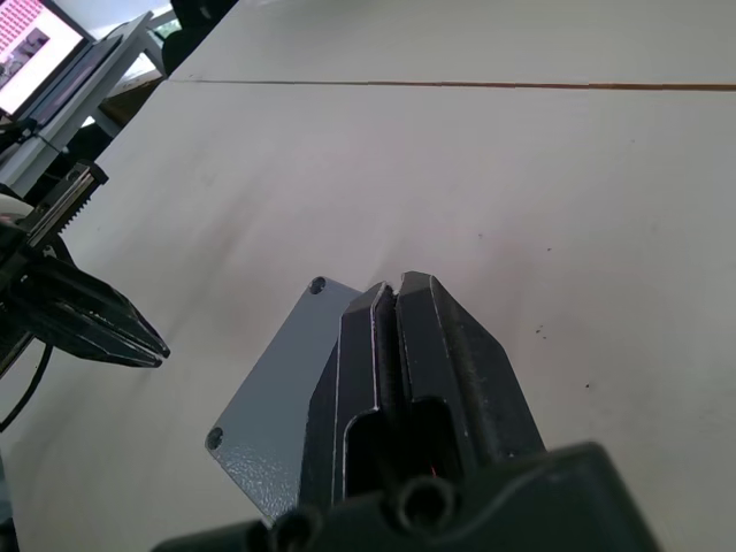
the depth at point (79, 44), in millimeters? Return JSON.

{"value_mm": 1340}

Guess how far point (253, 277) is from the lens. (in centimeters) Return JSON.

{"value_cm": 24.0}

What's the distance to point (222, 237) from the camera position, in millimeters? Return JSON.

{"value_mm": 276}

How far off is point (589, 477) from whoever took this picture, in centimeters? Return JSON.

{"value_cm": 4.5}

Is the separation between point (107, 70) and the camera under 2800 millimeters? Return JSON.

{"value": true}

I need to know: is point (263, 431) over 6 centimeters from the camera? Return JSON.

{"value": true}

